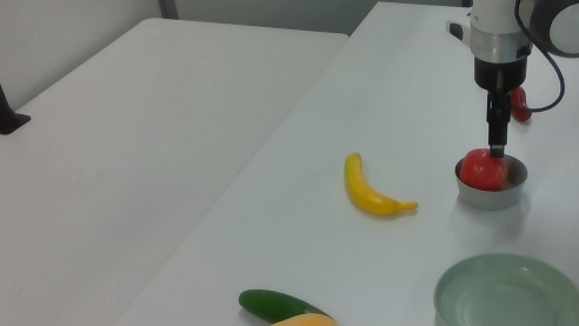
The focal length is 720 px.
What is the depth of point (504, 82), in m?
1.030
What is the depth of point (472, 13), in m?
0.989
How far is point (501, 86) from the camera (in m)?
1.035
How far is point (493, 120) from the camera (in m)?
1.041
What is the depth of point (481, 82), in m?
1.049
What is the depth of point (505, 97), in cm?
104.8
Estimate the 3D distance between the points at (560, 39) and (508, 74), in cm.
16.2
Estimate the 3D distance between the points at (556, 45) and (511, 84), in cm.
16.5
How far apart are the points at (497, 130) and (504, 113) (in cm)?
2.9
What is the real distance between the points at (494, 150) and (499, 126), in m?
0.060
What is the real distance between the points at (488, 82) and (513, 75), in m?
0.036
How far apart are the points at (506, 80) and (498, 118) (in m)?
0.055
